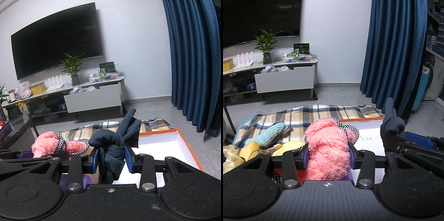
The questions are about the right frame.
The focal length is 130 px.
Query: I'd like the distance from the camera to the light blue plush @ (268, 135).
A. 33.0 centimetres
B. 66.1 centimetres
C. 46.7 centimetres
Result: A
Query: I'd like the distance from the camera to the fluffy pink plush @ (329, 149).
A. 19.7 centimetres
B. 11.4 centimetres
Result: B
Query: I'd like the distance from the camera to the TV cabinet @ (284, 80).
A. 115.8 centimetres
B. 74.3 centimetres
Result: A
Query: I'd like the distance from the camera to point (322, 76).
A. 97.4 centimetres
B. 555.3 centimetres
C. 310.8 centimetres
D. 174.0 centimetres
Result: D
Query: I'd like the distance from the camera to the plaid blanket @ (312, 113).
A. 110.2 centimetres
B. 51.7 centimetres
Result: B
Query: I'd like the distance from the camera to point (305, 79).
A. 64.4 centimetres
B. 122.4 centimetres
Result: B
